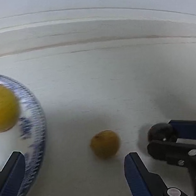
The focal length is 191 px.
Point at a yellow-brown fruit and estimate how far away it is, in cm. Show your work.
Pixel: (105, 144)
Endpoints: (92, 151), (119, 138)
Size in pixels = √((119 - 92)² + (151 - 138)²) = 30 px
True size ≈ 2.8 cm
Distance from the camera = focal length · true size / size in pixels = 191 · 2.8 / 30 = 17.8 cm
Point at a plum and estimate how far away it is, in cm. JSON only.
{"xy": [160, 132], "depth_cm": 15.7}
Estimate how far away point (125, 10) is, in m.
0.330
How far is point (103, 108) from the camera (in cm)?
22.4
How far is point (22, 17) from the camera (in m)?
0.279
